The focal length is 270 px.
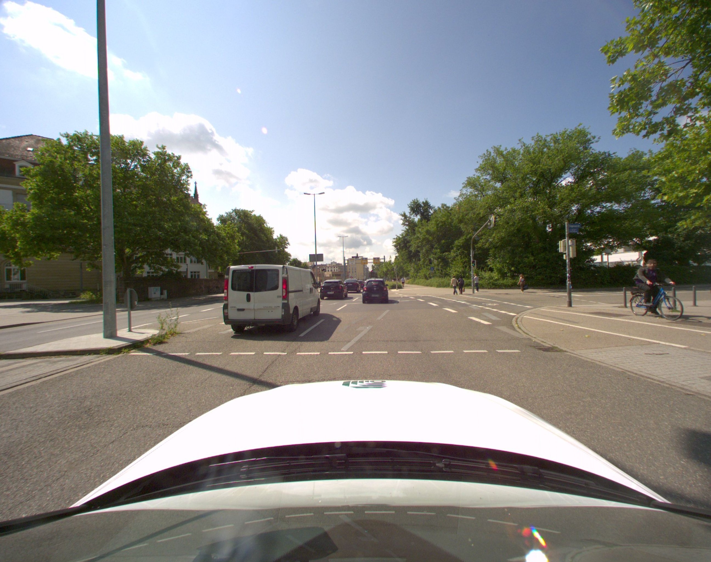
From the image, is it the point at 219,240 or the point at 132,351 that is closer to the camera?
the point at 132,351

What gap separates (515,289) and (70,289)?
173ft

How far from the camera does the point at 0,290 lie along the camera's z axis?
1201 inches

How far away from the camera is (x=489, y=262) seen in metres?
33.7

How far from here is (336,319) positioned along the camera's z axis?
33.0ft

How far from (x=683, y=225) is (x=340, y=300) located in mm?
15846

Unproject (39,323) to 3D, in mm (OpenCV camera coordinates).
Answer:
(-15498, 2104, 12847)

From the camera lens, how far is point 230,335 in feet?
23.9

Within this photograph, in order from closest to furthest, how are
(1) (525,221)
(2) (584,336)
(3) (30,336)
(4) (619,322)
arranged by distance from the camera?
(2) (584,336) → (4) (619,322) → (3) (30,336) → (1) (525,221)

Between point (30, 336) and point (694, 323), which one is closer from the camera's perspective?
point (694, 323)

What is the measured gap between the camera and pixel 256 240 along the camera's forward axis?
180 feet

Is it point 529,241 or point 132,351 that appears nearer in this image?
point 132,351

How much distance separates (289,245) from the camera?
6777 centimetres

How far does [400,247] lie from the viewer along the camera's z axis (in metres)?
58.5

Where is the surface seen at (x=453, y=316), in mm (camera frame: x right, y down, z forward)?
(3618, 1433, 10326)

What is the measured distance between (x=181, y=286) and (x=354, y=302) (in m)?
25.5

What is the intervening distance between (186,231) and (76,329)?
18.7 metres

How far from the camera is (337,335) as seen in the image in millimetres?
7221

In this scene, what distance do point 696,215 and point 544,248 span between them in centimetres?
2253

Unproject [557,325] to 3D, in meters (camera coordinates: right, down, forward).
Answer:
(5.98, 1.38, 8.07)

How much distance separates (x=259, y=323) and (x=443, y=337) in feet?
15.5

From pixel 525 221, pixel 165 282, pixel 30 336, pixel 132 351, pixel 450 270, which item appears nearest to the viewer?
pixel 132 351

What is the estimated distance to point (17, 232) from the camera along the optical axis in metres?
19.1
